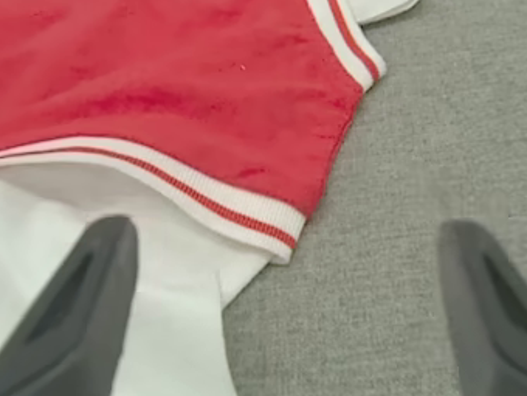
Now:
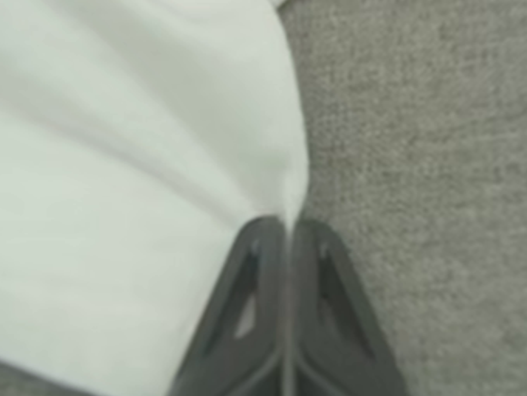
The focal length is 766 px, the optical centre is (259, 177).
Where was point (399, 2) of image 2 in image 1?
[319, 287]
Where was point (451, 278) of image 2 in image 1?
out of view
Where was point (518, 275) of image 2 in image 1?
out of view
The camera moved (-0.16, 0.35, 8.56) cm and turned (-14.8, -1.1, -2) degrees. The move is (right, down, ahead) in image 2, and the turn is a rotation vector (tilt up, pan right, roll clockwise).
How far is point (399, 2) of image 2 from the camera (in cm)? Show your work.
In image 1: (319, 287)
Lens distortion: small
Without the rotation = (319, 287) rotated by (14.8, 1.1, 2) degrees = (333, 90)
Shift in y = 90 - 2 = 88 px
Pixels from centre = 90 - 177 = -87 px
Depth = (focal length × move down - pixels from centre × move ahead) / shift = (766 × 0.35 - (-87) × 8.56) / 88 = (268.1 - (-744.72)) / 88 = 1012.82 / 88 = 11.5 cm
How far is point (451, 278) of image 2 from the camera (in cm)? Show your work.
In image 1: out of view, so can't triangulate
Depth ≈ 8.9 cm
